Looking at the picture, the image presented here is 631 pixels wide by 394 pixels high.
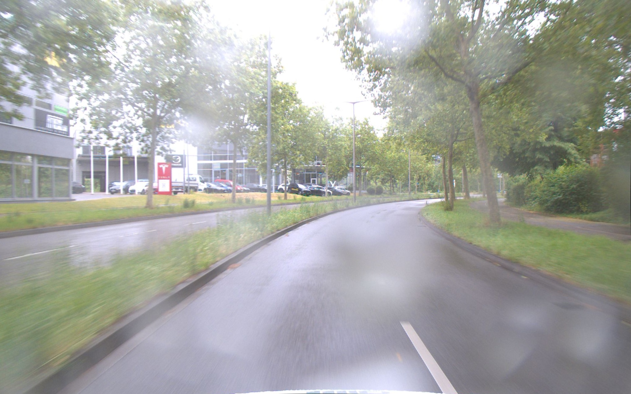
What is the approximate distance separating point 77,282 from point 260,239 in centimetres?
940

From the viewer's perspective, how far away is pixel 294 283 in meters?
9.23

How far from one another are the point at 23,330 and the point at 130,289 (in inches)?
86.6

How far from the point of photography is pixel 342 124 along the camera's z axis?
247 ft

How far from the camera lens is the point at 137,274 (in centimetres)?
736

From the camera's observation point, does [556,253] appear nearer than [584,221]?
Yes

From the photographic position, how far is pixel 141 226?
75.2 ft

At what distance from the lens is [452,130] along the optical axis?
35724 millimetres

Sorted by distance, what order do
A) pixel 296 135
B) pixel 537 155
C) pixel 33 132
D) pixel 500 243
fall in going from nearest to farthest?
pixel 500 243 → pixel 33 132 → pixel 537 155 → pixel 296 135

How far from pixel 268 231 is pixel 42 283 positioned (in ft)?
35.6

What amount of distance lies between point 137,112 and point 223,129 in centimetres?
1084

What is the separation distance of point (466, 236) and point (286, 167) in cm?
4519

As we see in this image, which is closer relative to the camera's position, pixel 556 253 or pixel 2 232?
pixel 556 253

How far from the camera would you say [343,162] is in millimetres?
74770

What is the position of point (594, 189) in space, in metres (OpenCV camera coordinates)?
(15.23, -0.20, 29.59)

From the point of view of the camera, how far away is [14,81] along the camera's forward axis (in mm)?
18847

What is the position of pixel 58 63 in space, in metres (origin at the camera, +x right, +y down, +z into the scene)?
(-9.50, -4.48, 19.20)

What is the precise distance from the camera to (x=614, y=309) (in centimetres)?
743

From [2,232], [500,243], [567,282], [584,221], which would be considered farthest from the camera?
[584,221]

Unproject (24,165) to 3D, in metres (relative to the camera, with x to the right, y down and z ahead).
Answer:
(-19.59, -1.77, 35.07)

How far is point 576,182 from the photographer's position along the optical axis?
30246 mm

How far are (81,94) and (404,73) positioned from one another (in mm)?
21012
